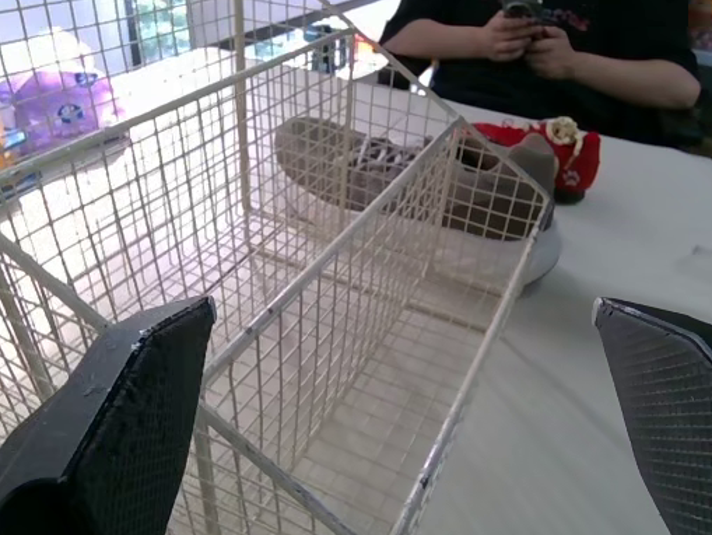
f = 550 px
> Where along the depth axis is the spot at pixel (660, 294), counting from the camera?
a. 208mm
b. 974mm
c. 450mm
c. 450mm
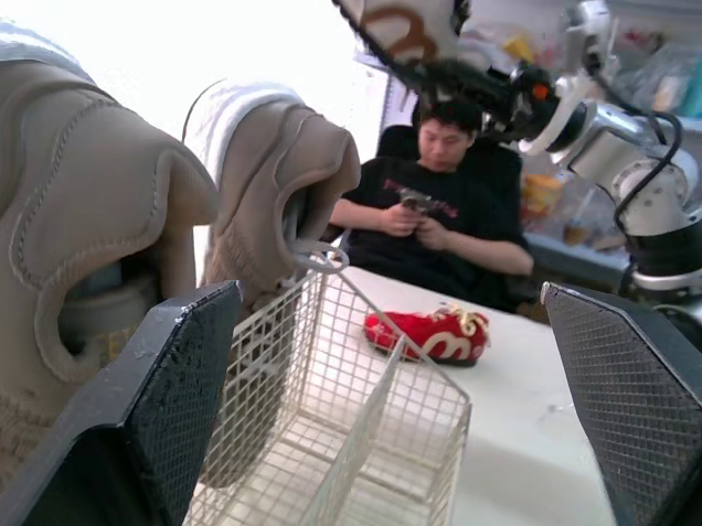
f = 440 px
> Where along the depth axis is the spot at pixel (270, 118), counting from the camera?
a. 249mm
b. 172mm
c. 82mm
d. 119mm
a. 249mm
